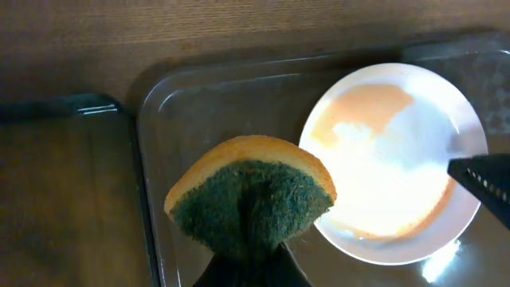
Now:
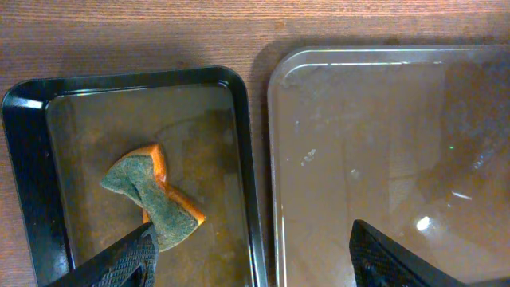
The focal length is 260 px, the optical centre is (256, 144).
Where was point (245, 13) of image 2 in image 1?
[148, 35]
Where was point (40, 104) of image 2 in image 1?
out of view
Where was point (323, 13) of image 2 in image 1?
[235, 29]
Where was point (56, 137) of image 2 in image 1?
out of view
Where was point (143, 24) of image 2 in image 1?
[41, 53]
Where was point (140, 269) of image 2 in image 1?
on the gripper
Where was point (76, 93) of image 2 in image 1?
out of view
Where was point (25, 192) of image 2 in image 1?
out of view
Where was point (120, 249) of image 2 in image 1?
on the gripper
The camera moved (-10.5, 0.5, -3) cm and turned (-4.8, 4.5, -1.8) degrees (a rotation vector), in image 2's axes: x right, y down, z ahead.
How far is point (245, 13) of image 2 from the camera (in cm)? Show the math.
Match in image 1: (148, 35)
Lens distortion: small
With the camera's turn undone = (148, 35) rotated by (4.8, -4.5, 1.8) degrees = (122, 0)
Disparity in x = 122 - 245 = -123 px
Pixels from centre = 122 - 256 = -134 px
Depth = (focal length * move right - pixels from centre * move ahead) / disparity = (260 * (-10.5) - (-134) * (-3)) / (-123) = (-2730 - 402) / (-123) = -3132 / (-123) = 25.5 cm
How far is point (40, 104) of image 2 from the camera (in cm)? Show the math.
Match in image 1: out of view, so can't triangulate
Depth ~ 22.5 cm
